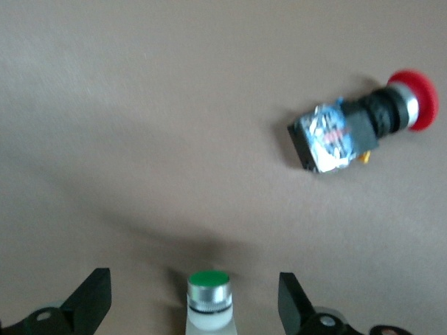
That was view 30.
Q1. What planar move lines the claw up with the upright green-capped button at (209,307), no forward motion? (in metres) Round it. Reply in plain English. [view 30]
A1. To line the gripper up with the upright green-capped button at (209,307), it should move 0.01 meters to the right and 0.01 meters down.

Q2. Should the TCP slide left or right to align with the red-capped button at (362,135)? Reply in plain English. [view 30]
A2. Compared with the jaws, the red-capped button at (362,135) is off to the right.

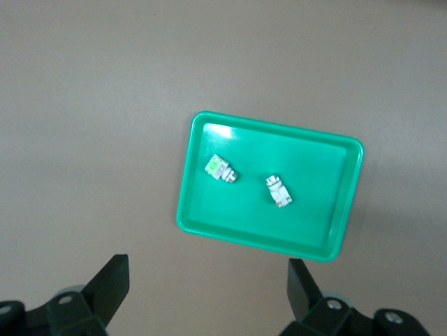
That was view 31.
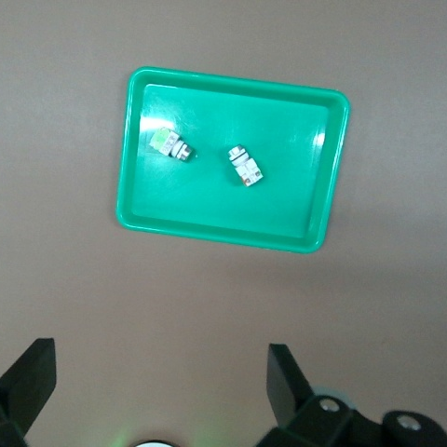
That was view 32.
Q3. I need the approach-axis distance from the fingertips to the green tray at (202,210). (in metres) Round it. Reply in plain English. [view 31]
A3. The along-axis distance from the fingertips to the green tray at (202,210) works out to 0.42 meters.

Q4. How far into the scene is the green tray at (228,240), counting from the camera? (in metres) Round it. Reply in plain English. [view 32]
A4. The green tray at (228,240) is at a depth of 0.59 meters.

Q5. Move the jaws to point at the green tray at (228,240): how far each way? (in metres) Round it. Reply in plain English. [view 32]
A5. The end effector points straight at the green tray at (228,240) after shifting 0.08 meters to the right and 0.00 meters up.

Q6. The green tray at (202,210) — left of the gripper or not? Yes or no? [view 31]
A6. Yes.

